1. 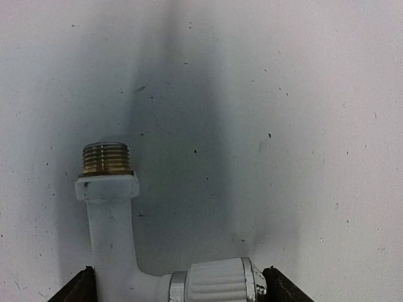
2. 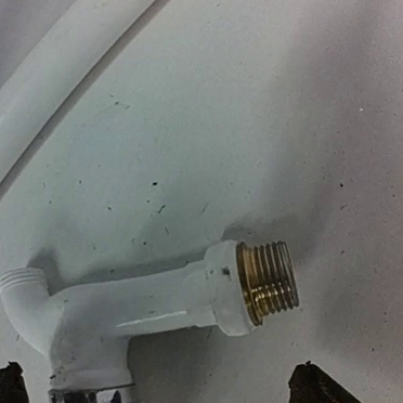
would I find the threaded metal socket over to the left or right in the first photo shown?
Left

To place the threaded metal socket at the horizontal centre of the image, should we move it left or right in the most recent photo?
Left

